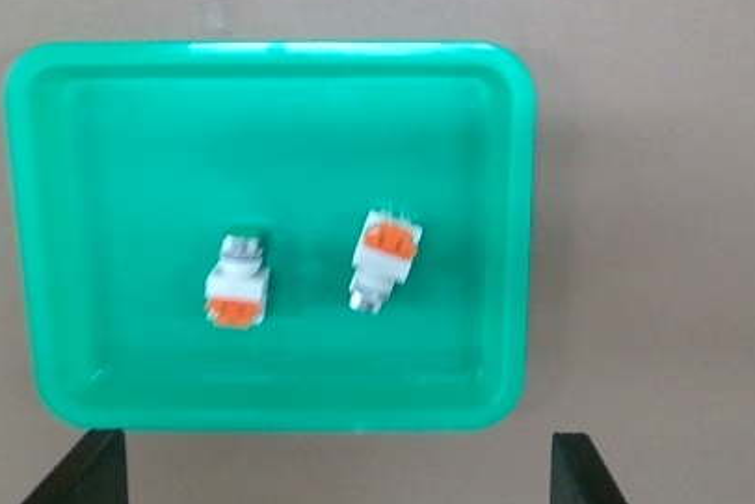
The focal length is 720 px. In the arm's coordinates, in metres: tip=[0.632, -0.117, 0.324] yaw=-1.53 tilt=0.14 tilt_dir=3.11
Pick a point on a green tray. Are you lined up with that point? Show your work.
Green tray: pixel (147, 147)
Going straight down, the gripper lands at: (376, 156)
Error right in the picture ≈ -0.153 m
Error up in the picture ≈ 0.009 m
Picture right, in the arm's axes = (cos(yaw), sin(yaw)) = (cos(-1.53), sin(-1.53)) = (0.041, -0.999)
Picture up, in the arm's axes = (-sin(yaw), cos(yaw)) = (0.999, 0.041)
Move = error right · picture right + error up · picture up = -0.153 · (0.041, -0.999) + 0.009 · (0.999, 0.041) = (0.003, 0.153) m
New position = tip + move = (0.632, -0.117) + (0.003, 0.153) = (0.635, 0.036) m
Length of the move = √(0.003² + 0.153²) = 0.153 m
Lined up (within 0.02 m)? 0.153 ≥ 0.02, so no
